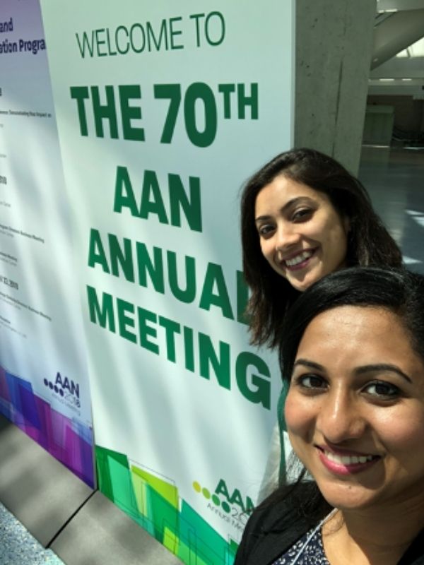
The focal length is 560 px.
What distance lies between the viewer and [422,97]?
1753 centimetres

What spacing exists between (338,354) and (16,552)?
2099 millimetres

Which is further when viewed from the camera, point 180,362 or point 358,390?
point 180,362

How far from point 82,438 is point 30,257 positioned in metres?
0.82

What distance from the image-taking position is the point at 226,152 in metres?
1.42

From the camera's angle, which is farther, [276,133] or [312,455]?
[276,133]

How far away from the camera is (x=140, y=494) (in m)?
2.22

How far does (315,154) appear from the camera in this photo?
117cm

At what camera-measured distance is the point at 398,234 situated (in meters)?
5.74

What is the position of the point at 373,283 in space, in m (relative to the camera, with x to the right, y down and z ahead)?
(0.22, 0.00, 0.75)

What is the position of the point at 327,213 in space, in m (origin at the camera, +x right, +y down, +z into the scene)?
(0.24, -0.14, 1.15)

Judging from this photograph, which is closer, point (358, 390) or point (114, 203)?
point (358, 390)

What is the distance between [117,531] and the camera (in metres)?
2.27

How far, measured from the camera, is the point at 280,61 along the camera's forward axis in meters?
1.21

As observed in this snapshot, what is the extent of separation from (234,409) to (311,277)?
0.68 meters

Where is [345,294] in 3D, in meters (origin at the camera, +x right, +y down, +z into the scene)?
(0.18, 0.02, 0.76)

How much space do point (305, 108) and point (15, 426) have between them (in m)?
2.38

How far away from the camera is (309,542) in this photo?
2.95ft

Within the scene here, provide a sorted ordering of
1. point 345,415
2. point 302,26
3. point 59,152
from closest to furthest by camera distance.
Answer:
1. point 345,415
2. point 302,26
3. point 59,152

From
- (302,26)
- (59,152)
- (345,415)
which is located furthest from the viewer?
(59,152)

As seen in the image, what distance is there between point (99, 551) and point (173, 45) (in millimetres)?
1878

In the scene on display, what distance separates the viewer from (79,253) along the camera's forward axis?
2.06 meters

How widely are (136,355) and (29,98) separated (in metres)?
1.02
